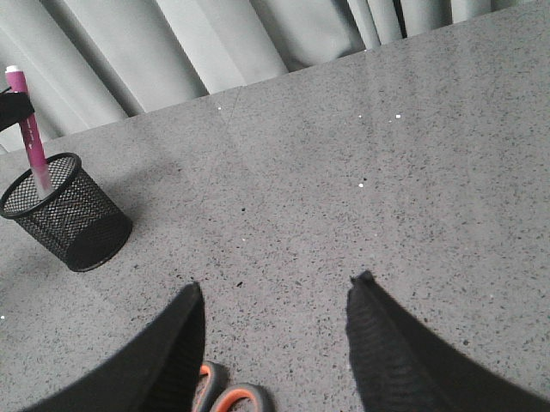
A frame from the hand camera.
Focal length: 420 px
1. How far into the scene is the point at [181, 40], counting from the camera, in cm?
59.9
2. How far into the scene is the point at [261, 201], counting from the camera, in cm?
42.3
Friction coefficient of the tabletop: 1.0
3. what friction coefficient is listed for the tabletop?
1.0
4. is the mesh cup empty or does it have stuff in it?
Has stuff in it
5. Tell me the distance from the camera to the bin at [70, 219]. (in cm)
41.0
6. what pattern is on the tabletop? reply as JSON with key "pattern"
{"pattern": "speckled"}
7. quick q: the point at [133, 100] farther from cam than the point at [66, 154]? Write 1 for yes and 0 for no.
1
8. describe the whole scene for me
A speckled grey surface fills most of the view, with pale vertical folds or panels behind it. A black mesh cup at the left holds a pink pen and something dark, and orange-and-black loops that look like scissor handles poke in at the bottom. Two dark, blurry gripper fingers are in the foreground.
